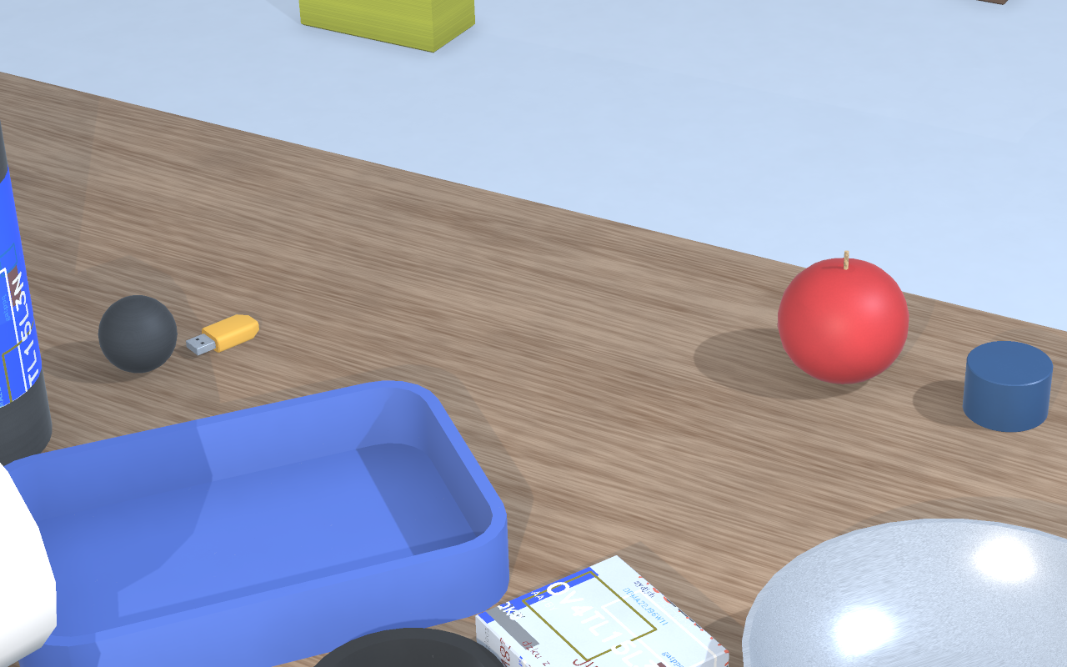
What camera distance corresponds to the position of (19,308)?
1.10 metres

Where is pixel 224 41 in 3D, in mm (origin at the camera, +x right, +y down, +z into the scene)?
(-518, -490, 3658)

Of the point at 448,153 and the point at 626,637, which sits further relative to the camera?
the point at 448,153

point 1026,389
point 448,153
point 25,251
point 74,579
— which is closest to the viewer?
point 74,579

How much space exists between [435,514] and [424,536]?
0.062 feet

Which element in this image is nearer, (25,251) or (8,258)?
(8,258)

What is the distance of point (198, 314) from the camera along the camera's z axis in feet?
4.12

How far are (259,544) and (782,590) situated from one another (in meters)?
0.26

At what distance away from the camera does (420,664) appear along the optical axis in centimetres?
96.9

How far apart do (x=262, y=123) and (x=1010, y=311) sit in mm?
1212

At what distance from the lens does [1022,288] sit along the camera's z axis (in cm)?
288.5

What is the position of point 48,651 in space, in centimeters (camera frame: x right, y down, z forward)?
(-21.0, 13.8, 94.6)

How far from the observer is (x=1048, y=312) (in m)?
2.83

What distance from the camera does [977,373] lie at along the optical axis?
44.29 inches

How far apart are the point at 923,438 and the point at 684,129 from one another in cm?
222.4

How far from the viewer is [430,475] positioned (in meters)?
1.10

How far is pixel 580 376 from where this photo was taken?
118.8cm
